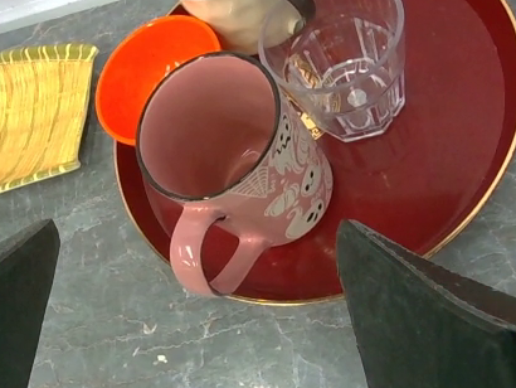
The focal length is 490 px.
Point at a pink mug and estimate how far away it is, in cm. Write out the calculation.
Location: (225, 146)
Endpoints: (161, 82), (270, 246)
Span in the image = sqrt((270 - 161)**2 + (246 - 82)**2) = 197 px
Physical span ~ 12.5 cm
Depth = focal length * physical span / span in the image = 490 * 12.5 / 197 = 31.1 cm
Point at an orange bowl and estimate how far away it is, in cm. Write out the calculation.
Location: (168, 42)
Endpoints: (101, 123), (195, 18)
Span in the image = sqrt((195 - 101)**2 + (123 - 18)**2) = 141 px
Physical span ~ 10.9 cm
Depth = focal length * physical span / span in the image = 490 * 10.9 / 141 = 37.9 cm
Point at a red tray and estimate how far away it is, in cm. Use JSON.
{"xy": [415, 182], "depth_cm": 31.6}
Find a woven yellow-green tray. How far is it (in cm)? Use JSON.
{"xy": [8, 134], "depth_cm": 52.2}
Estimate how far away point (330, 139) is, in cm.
35.6
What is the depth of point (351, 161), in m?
0.34
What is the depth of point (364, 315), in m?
0.13
